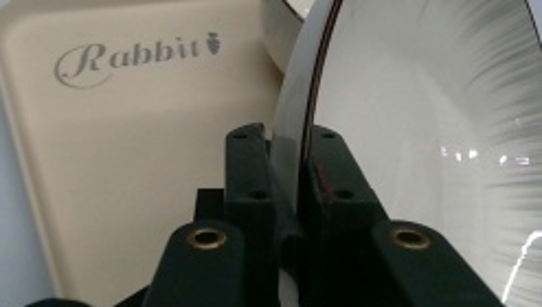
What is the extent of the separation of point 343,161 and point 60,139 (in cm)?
17.2

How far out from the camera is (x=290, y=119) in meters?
0.098

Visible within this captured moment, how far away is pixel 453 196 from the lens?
0.664 feet

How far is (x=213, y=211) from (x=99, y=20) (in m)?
0.226

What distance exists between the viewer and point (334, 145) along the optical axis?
0.102 metres

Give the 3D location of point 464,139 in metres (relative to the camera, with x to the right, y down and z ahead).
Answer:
(0.080, -0.006, 0.205)

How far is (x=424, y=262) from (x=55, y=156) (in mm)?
191

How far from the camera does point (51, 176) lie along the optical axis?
0.208 m

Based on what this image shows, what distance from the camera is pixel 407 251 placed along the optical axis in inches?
2.83

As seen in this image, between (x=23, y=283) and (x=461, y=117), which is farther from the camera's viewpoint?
(x=461, y=117)

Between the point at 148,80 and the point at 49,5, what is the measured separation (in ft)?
0.245

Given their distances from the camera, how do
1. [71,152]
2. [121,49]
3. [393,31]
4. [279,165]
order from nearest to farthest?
[279,165] < [393,31] < [71,152] < [121,49]

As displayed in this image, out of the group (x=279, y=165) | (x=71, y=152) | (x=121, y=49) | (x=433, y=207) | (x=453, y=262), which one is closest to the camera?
(x=453, y=262)

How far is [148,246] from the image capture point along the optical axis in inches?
8.02

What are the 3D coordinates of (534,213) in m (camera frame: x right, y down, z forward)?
(0.108, 0.025, 0.206)

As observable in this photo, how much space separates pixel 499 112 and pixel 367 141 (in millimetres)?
67

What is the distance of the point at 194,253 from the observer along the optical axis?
6.9 centimetres

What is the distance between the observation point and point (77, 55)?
10.02 inches

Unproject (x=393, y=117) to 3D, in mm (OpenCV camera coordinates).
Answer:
(46, -14, 186)

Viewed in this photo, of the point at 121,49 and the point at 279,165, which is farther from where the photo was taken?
the point at 121,49

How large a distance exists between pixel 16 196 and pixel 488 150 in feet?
0.668

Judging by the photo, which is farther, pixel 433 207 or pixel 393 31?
pixel 433 207

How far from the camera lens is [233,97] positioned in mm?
273
